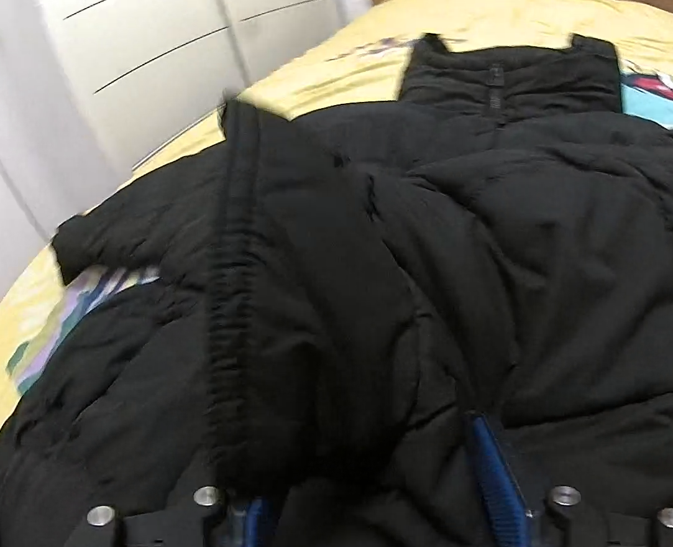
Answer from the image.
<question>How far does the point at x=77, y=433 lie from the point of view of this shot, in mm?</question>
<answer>191 millimetres</answer>
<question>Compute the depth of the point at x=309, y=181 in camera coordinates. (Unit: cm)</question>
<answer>11.2 centimetres</answer>
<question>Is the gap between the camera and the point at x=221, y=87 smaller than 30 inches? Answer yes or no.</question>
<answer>no</answer>
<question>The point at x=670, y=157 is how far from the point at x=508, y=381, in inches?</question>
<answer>6.3 inches</answer>
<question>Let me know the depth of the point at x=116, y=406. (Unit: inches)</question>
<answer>7.7 inches</answer>
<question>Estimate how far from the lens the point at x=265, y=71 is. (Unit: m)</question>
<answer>1.492 metres</answer>
